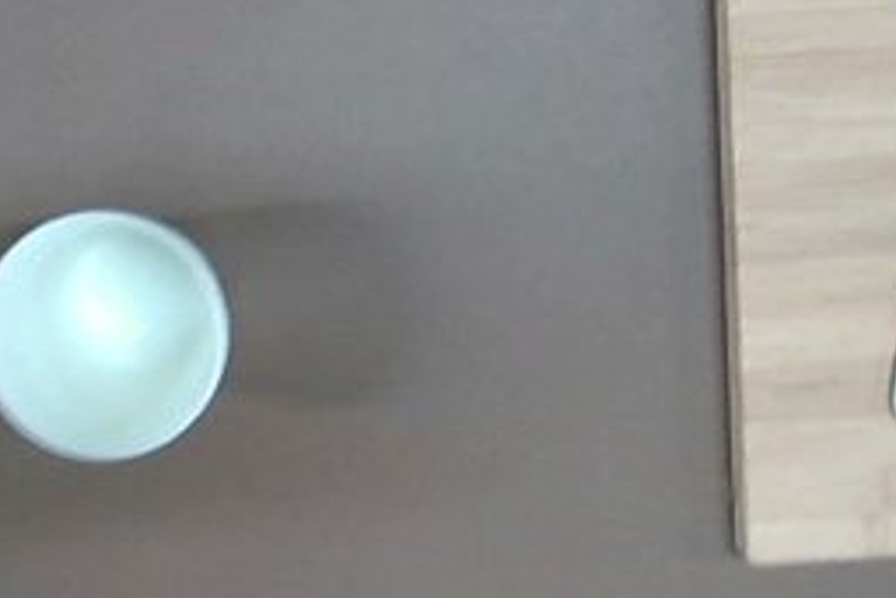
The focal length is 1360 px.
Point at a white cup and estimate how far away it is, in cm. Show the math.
Location: (99, 319)
Edge pixels: (101, 211), (101, 459)
Apparent span = 459 − 211 = 248 px
Physical span ≈ 7.7 cm
Distance from the camera = focal length × physical span ÷ apparent span = 1360 × 7.7 ÷ 248 = 42.2 cm
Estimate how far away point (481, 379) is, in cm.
50.1
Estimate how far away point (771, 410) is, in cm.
49.3
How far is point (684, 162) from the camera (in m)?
0.50
